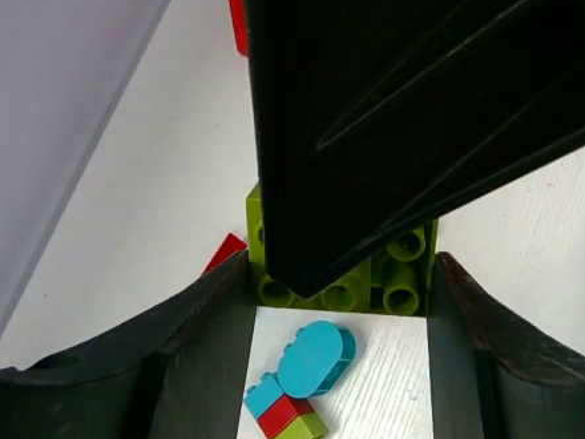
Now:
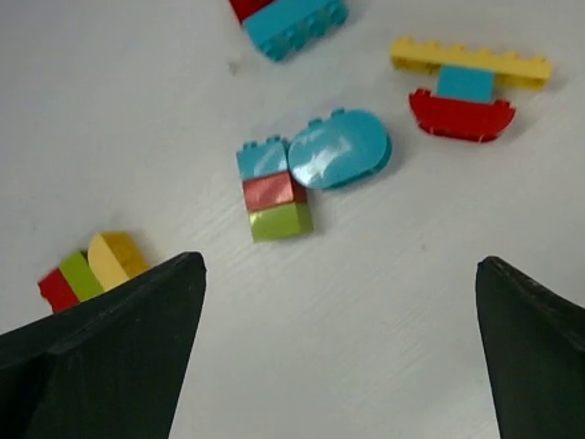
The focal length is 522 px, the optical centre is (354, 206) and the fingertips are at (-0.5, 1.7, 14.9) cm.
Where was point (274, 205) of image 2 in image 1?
[286, 426]
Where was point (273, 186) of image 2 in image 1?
[278, 412]
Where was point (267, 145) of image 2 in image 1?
[262, 382]
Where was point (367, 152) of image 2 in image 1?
[331, 348]
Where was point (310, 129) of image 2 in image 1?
[286, 354]
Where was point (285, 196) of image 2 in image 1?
[290, 414]
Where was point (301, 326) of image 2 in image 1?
out of view
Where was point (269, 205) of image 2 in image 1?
[282, 428]
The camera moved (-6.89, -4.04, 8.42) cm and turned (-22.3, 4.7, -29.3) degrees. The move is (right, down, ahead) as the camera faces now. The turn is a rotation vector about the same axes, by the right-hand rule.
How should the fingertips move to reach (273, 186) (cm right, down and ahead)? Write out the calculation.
Match in image 1: (278, 412)
Lens distortion: small
With the camera's turn undone = (278, 412) rotated by (22.3, -4.7, 29.3) degrees = (202, 138)
Parallax in x = 202 - 273 = -71 px
Pixels from centre = 202 - 354 = -152 px
Depth = (focal length * move right - pixels from centre * move ahead) / parallax = (522 * (-6.89) - (-152) * 8.42) / (-71) = (-3596.58 - (-1279.84)) / (-71) = -2316.74 / (-71) = 32.6 cm
Right of the camera = (x - centre x) * depth / focal length = (273 - 354) * 32.6 / 522 = -5.1 cm
Down from the camera = (y - centre y) * depth / focal length = (186 - 206) * 32.6 / 522 = -1.2 cm
From the fingertips = (right, down, depth) - fingertips = (-5.1, -1.2, 32.6) - (-0.5, 1.7, 14.9) = (-4.6, -2.9, 17.7) cm
Between the fingers? no
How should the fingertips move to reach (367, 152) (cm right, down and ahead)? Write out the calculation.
Match in image 1: (331, 348)
Lens distortion: small
With the camera's turn undone = (331, 348) rotated by (22.3, -4.7, 29.3) degrees = (275, 110)
Parallax in x = 275 - 367 = -92 px
Pixels from centre = 275 - 354 = -79 px
Depth = (focal length * move right - pixels from centre * move ahead) / parallax = (522 * (-6.89) - (-79) * 8.42) / (-92) = (-3596.58 - (-665.18)) / (-92) = -2931.4 / (-92) = 31.9 cm
Right of the camera = (x - centre x) * depth / focal length = (367 - 354) * 31.9 / 522 = 0.8 cm
Down from the camera = (y - centre y) * depth / focal length = (152 - 206) * 31.9 / 522 = -3.3 cm
From the fingertips = (right, down, depth) - fingertips = (0.8, -3.3, 31.9) - (-0.5, 1.7, 14.9) = (1.3, -5.0, 17.0) cm
Between the fingers? no
